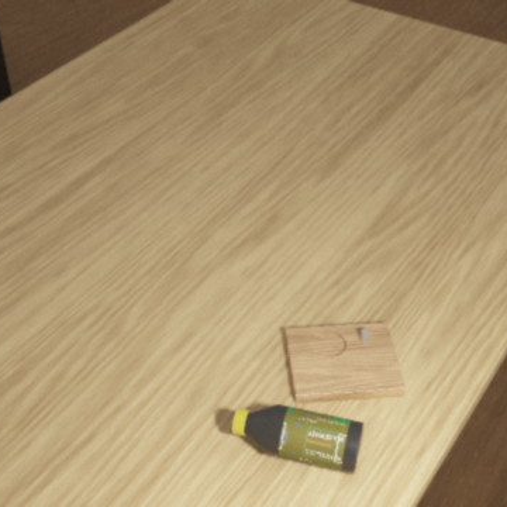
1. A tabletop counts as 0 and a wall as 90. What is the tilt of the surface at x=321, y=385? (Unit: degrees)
0°
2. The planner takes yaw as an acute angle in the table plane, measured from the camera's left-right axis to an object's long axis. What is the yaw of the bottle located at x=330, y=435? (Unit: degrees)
15°
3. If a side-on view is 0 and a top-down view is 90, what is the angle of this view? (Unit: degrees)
41°
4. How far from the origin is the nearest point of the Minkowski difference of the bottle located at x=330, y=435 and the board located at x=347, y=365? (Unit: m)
0.040 m
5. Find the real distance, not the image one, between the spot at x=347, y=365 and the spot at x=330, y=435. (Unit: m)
0.152 m
